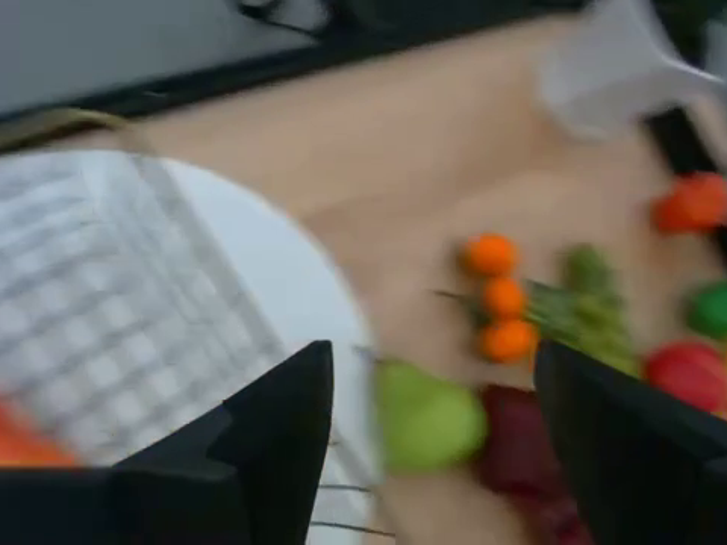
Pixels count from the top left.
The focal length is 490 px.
Input: How much is the width of the vegetable located at 489,250?
(A) 1.8 inches
(B) 6.0 inches
(C) 3.3 inches
Output: A
Input: How far does the camera sit from the vegetable located at 489,250?
(A) 3.8 inches
(B) 16.5 inches
(C) 1.9 inches
(D) 8.0 inches
Output: B
Input: How far do you reckon the red fruit located at 688,373 is from the vegetable located at 489,250?
(A) 3.3 inches
(B) 5.4 inches
(C) 8.6 inches
Output: C
Input: Please tell me the depth of the red fruit located at 688,373 as seen from the camera.
(A) 120.4 inches
(B) 33.3 inches
(C) 17.5 inches
(D) 63.3 inches
Output: C
